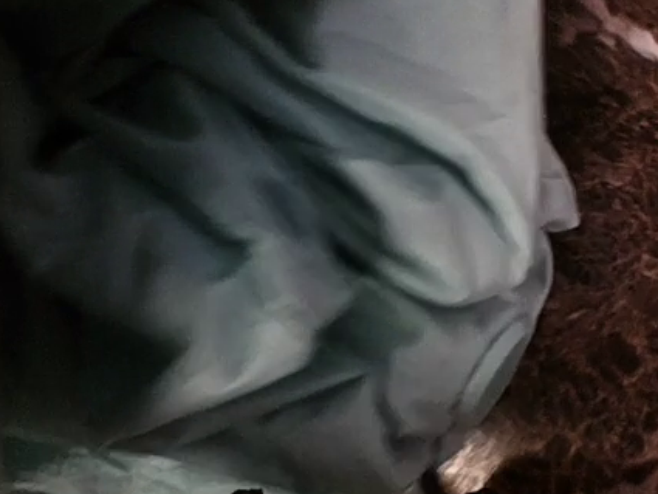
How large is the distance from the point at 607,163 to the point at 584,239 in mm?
14

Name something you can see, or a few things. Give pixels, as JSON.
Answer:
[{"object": "mint fabric", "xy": [268, 229]}]

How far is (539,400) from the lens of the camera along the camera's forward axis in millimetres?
90

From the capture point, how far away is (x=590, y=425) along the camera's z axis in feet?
0.27

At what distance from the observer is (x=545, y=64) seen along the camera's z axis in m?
0.09

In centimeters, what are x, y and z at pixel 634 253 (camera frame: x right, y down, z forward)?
(5.2, 0.1, 8.0)

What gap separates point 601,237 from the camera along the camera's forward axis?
8.4 cm

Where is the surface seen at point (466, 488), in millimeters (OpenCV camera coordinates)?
(28, 49, 98)

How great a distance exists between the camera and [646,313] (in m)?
0.08

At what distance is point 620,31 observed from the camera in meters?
0.08

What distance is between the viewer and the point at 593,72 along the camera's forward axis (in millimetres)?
84

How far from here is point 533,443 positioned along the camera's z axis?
90 mm
